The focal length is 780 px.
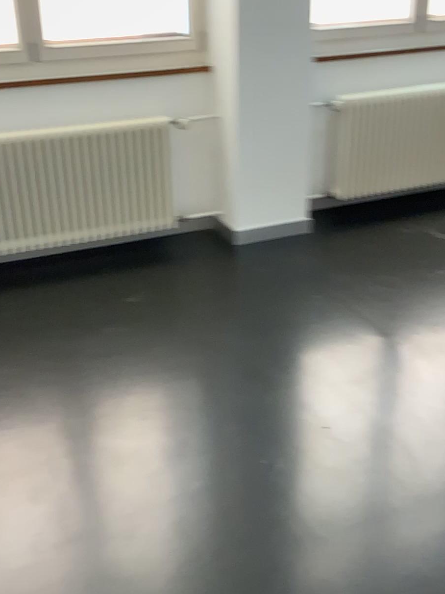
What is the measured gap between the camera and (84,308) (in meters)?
3.59

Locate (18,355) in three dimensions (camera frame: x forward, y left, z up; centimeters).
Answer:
(319, 83, -24)

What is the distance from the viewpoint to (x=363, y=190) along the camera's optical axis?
4.66 meters

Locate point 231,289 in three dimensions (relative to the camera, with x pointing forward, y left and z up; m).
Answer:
(3.75, -0.04, 0.04)

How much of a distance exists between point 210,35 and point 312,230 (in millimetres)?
1219

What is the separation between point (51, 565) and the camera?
211 cm

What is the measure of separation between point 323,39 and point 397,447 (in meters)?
2.68

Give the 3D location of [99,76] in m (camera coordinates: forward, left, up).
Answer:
(3.97, 0.63, 1.12)

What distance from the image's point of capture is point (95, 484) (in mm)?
2429

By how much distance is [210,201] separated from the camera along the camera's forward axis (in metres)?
4.47

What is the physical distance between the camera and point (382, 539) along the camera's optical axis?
2.20 meters

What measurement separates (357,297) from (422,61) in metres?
1.84

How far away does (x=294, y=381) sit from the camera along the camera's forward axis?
2.98 meters

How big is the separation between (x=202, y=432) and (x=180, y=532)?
19.5 inches

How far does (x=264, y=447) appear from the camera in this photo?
2.60 meters

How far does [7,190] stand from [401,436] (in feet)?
7.49

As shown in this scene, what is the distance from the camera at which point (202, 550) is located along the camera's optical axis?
2.16m

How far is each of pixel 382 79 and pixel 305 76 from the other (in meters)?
0.60
